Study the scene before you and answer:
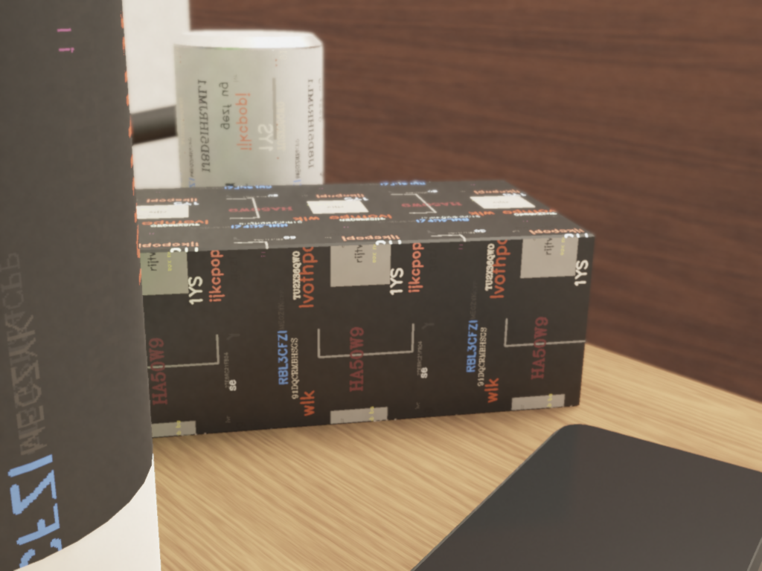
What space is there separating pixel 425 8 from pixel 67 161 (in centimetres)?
71.3

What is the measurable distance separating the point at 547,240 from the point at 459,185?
8.4cm

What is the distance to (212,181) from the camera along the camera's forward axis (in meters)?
0.393

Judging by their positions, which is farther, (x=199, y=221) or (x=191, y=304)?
(x=199, y=221)

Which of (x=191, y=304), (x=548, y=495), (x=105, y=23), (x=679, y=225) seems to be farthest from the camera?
(x=679, y=225)

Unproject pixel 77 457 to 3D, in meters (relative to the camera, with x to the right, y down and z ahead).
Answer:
(-0.056, 0.032, 0.168)

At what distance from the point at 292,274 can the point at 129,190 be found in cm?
11.3

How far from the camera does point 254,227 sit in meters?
0.306

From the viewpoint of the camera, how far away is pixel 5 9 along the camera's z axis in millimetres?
140

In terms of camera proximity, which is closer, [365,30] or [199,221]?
[199,221]

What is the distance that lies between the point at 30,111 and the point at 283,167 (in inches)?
9.79

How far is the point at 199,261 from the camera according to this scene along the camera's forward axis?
28.1 centimetres

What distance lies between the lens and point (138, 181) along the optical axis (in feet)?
10.909

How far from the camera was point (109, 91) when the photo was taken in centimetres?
16.5

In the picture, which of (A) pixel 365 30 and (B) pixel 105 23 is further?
(A) pixel 365 30

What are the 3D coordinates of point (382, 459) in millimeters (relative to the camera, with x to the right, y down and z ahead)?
(0, 55, 286)

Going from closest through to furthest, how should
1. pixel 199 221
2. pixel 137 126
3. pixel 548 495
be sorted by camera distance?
pixel 548 495, pixel 199 221, pixel 137 126

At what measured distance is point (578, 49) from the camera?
2.329 feet

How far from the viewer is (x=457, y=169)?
2.730 ft

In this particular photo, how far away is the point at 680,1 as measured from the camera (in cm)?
63.9

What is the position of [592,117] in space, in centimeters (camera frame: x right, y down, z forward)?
(16.7, -13.2, 71.2)

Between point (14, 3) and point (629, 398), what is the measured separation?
0.257 metres

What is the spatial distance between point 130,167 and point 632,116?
57.1 centimetres
